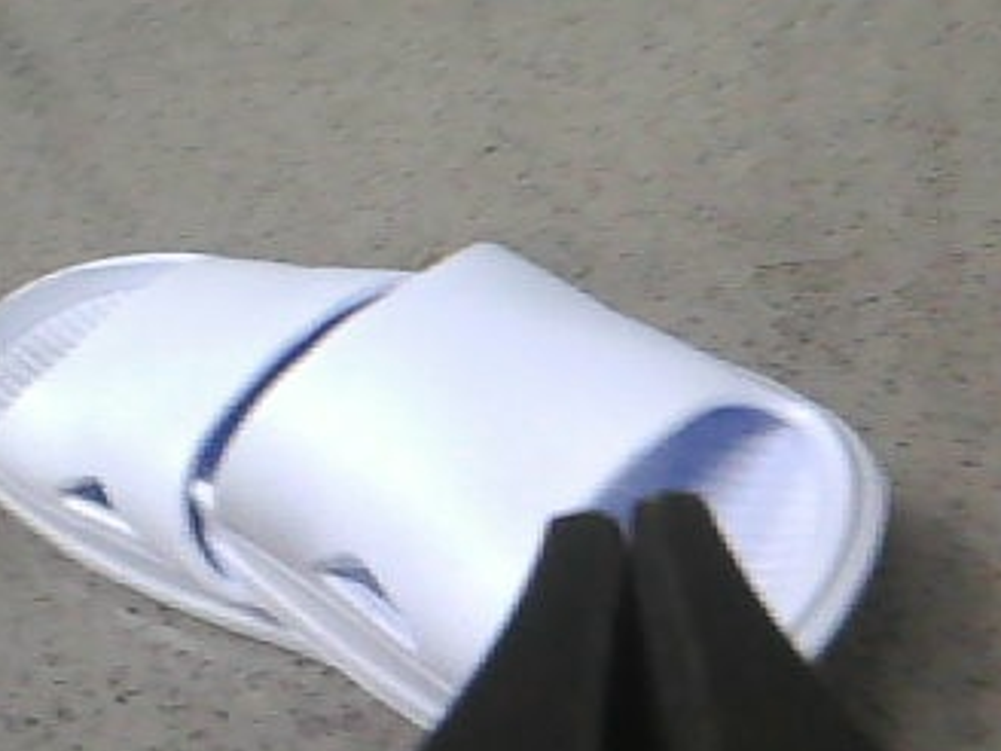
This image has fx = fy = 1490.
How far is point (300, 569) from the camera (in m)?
0.31
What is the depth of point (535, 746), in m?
0.08
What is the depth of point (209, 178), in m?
0.54
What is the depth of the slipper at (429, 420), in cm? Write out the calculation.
Actual size ≈ 9.7 cm
Edge pixels: (318, 657), (509, 251)
Size in the image = sqrt((509 - 318)^2 + (657 - 251)^2) = 449 px
Depth = focal length * actual size / size in the image = 1490 * 9.7 / 449 = 32.2 cm
